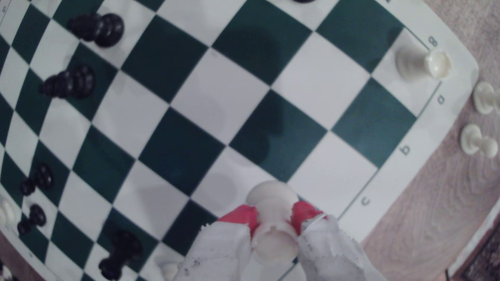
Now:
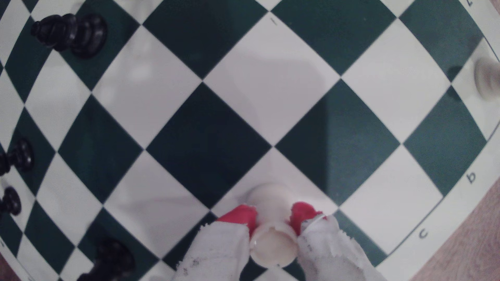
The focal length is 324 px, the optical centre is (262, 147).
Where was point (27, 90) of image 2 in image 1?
[39, 126]
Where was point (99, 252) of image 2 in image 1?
[114, 242]
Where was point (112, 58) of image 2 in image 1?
[102, 96]
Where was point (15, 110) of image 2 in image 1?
[31, 143]
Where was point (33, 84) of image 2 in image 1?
[43, 121]
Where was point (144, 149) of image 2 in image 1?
[137, 159]
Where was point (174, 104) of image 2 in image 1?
[153, 124]
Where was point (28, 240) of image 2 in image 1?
[54, 245]
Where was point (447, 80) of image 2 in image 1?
[366, 73]
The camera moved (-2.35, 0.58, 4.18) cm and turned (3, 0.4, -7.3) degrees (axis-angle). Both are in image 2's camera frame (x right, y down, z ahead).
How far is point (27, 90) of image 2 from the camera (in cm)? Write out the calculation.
Match in image 1: (39, 126)
Lens distortion: too large to triangulate
Depth by eye ≈ 12.0 cm
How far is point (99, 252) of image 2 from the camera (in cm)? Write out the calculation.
Match in image 1: (114, 242)
Lens distortion: too large to triangulate
Depth by eye ≈ 12.2 cm
